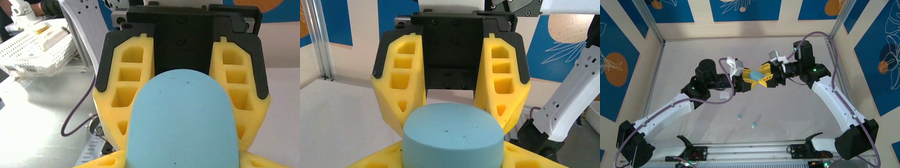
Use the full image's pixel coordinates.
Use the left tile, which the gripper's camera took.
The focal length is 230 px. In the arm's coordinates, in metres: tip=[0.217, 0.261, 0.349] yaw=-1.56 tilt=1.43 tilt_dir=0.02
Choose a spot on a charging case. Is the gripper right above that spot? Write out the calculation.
Charging case: at (182, 144)
Spot straight below the gripper: (184, 162)
Gap right in the picture ≈ 0.001 m
Gap up in the picture ≈ -0.007 m (measured in the arm's xy plane; from this camera angle, the point appears above the landing spot)
Picture right, in the arm's axes = (cos(yaw), sin(yaw)) = (cos(-1.56), sin(-1.56)) = (0.011, -1.000)
Picture up, in the arm's axes = (-sin(yaw), cos(yaw)) = (1.000, 0.011)
Move = gap right × picture right + gap up × picture up = 0.001 × (0.011, -1.000) + (-0.007) × (1.000, 0.011) = (-0.007, -0.001) m
Goal = tip + move = (0.217, 0.261) + (-0.007, -0.001) = (0.210, 0.260) m
Distance to move = √((-0.007)² + (-0.001)²) = 0.007 m
Lined up (within 0.02 m)? 0.007 < 0.02, so yes
